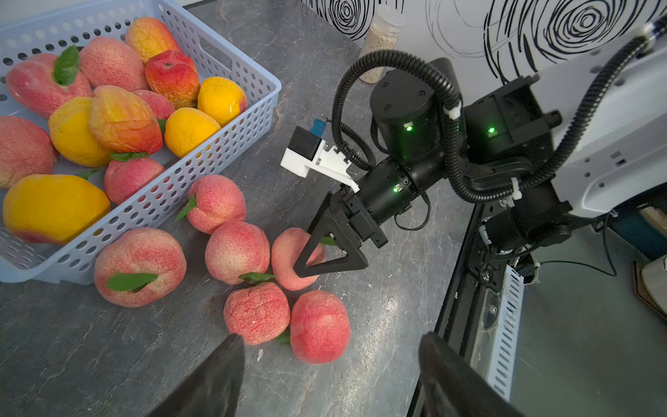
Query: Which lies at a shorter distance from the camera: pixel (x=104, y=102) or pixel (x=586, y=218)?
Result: Pixel (x=104, y=102)
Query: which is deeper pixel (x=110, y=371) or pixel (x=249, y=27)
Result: Pixel (x=249, y=27)
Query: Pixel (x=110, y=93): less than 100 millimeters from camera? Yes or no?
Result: No
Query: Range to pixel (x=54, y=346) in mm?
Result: 228 millimeters
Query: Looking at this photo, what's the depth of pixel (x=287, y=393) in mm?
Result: 265 millimeters
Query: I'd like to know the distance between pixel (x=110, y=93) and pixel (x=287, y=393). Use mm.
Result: 361 millimeters
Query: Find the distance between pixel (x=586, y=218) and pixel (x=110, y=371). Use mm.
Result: 584 millimeters
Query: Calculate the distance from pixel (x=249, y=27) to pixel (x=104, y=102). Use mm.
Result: 389 millimeters
